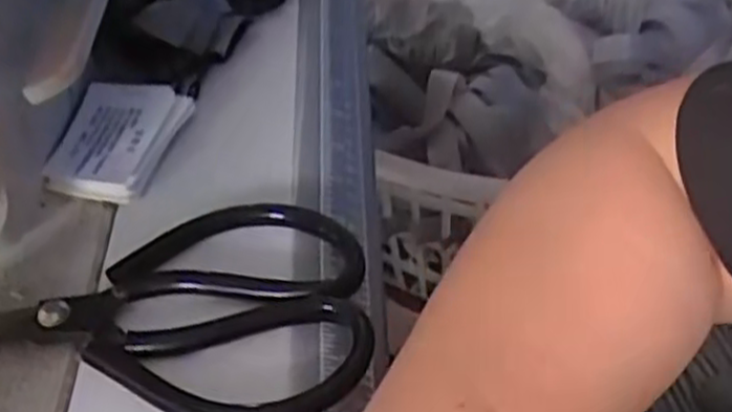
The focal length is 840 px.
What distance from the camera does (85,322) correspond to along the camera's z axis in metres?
0.320

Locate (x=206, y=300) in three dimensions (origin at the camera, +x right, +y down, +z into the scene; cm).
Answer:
(-6.4, 3.8, 33.4)

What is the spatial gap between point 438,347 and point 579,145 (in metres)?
0.111

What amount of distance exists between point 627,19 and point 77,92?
480mm

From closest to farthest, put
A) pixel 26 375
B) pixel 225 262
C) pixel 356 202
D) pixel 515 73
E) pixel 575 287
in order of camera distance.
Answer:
pixel 575 287 → pixel 26 375 → pixel 225 262 → pixel 356 202 → pixel 515 73

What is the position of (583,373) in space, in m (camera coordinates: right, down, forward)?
(0.070, 0.054, 0.271)

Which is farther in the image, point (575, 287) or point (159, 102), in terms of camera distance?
point (159, 102)

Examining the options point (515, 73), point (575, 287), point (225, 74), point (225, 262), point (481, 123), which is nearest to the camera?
point (575, 287)

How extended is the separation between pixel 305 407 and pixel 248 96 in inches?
7.72

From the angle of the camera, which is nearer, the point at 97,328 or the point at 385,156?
the point at 97,328

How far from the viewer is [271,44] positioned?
463 mm

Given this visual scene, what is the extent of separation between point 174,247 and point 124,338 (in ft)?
0.154

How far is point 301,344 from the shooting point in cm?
32.4

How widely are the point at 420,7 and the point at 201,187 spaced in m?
0.460

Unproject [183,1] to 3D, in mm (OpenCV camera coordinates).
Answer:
(-99, -110, 449)

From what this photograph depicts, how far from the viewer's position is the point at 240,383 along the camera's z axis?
0.315 m

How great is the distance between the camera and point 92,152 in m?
0.386

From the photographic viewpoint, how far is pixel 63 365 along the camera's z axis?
314 mm

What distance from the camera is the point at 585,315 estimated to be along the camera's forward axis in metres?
0.272

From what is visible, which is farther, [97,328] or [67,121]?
[67,121]

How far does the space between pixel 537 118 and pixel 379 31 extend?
0.762ft

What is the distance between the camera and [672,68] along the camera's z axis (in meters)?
0.674

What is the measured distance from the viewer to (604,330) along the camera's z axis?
0.903 ft
